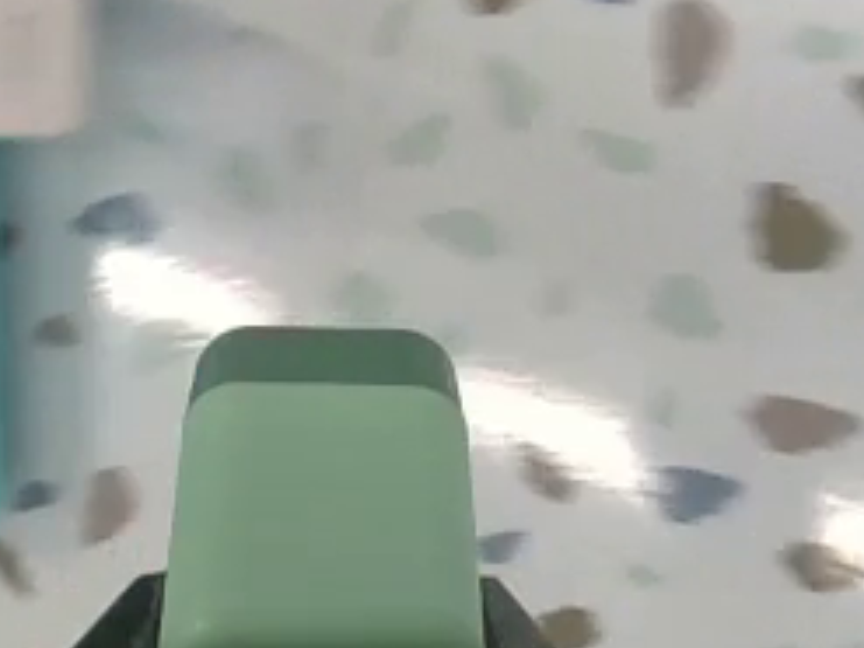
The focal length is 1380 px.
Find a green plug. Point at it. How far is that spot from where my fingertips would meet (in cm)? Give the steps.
Where the fingertips would meet: at (322, 611), depth ~ 14.9 cm
Green plug: at (320, 607), depth ~ 10.9 cm
Ahead = object depth - fingertip depth = 10.9 - 14.9 = -4.0 cm
Right of the fingertips ~ 0.0 cm
Down from the fingertips ~ -0.5 cm
Distance = sqrt(ahead**2 + right**2 + down**2) = sqrt((-4.0)**2 + 0.0**2 + (-0.5)**2) = 4.0 cm
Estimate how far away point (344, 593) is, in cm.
11.0
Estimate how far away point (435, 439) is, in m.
0.125
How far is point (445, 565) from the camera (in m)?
0.114
